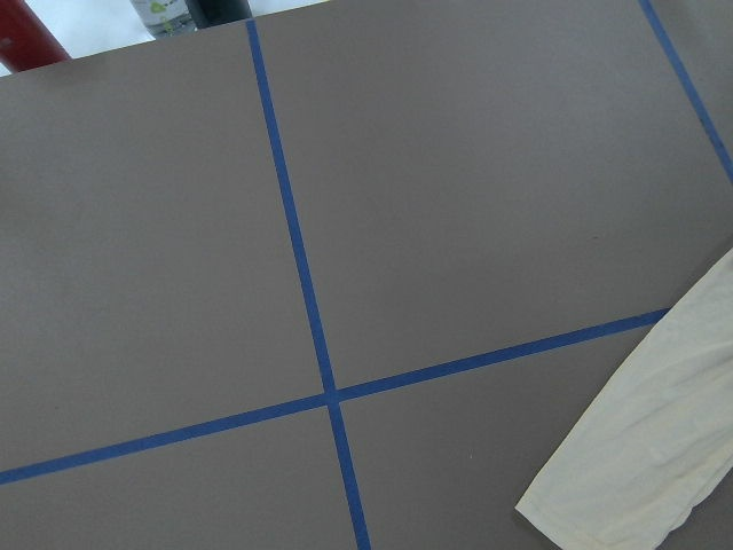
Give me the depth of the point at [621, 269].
46 centimetres.
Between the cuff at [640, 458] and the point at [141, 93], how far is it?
55 centimetres.
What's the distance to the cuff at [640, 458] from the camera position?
42 centimetres.
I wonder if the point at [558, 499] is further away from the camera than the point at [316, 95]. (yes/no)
No.
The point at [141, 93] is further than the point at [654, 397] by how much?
9 centimetres.
